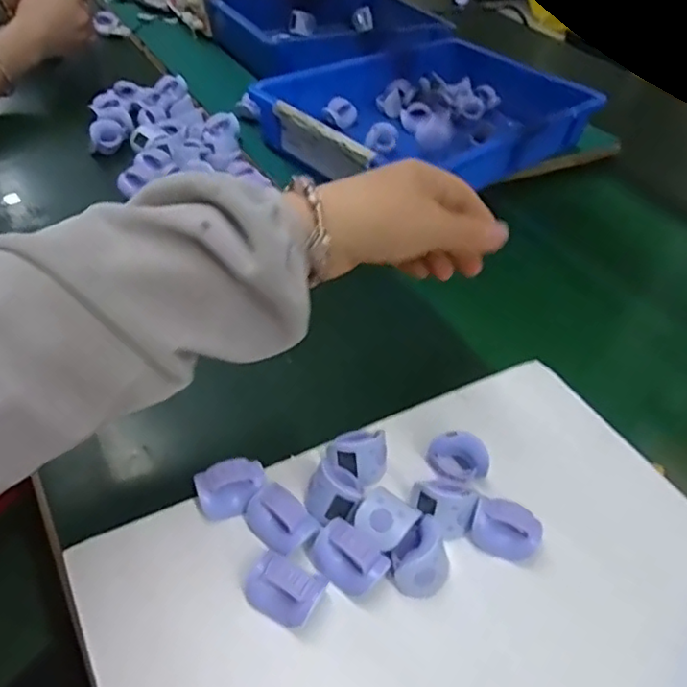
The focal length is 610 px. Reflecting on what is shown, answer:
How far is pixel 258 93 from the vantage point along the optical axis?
0.643 metres

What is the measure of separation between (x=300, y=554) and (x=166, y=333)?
0.157 m

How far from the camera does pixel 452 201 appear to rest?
36.3 cm

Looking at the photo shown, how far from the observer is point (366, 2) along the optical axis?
96.5 centimetres

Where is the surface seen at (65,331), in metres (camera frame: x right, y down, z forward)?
(-0.114, -0.005, 0.249)

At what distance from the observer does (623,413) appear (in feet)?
5.111

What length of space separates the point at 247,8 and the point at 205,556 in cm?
81.5

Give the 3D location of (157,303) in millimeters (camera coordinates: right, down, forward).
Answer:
(-85, -18, 278)

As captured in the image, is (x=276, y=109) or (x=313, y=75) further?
(x=313, y=75)

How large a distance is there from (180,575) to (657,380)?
4.674ft

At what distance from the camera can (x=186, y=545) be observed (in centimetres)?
37.2

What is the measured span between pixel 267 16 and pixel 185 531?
81.8cm

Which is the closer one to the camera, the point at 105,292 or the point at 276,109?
the point at 105,292

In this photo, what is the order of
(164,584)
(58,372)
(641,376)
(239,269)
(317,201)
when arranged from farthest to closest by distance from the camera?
(641,376) > (164,584) > (317,201) > (239,269) > (58,372)

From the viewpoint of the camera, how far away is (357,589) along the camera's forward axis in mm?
335

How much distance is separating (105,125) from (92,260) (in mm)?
465

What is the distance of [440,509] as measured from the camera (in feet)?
1.203

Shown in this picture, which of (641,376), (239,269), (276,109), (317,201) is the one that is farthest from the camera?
(641,376)

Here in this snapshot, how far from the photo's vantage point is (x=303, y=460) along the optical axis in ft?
1.331

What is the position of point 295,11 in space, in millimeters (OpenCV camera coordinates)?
(-71, -488, 896)

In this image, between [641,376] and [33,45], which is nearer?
[33,45]

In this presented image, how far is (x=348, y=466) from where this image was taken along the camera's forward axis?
38.8 centimetres

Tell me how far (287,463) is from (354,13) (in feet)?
2.706
